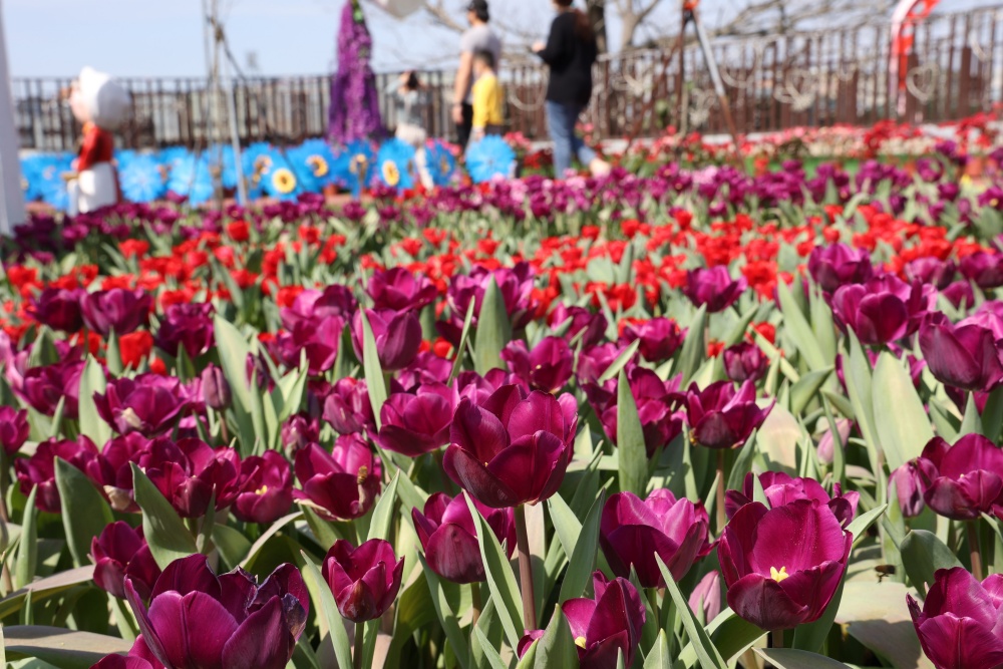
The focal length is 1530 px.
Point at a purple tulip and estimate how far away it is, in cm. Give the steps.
Location: (512, 446)
Endpoints: (449, 475), (577, 415)
Span in pixels = √((577 − 449)² + (475 − 415)²) = 141 px
Real span ≈ 7.5 cm
Depth = focal length × real span / span in pixels = 1530 × 7.5 / 141 = 81.4 cm
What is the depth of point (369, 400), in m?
1.114
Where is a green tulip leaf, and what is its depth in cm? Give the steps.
Location: (498, 579)
Endpoints: (468, 494), (517, 645)
Span in pixels = √((517 − 468)² + (645 − 494)²) = 159 px
Real span ≈ 9.0 cm
Depth = focal length × real span / span in pixels = 1530 × 9.0 / 159 = 86.6 cm
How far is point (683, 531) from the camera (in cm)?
84.9
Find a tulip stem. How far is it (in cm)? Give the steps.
Location: (525, 569)
Endpoints: (520, 505), (531, 629)
Span in pixels = √((531 − 520)² + (629 − 505)²) = 124 px
Real span ≈ 7.0 cm
Depth = focal length × real span / span in pixels = 1530 × 7.0 / 124 = 86.4 cm
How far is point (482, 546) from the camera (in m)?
0.855
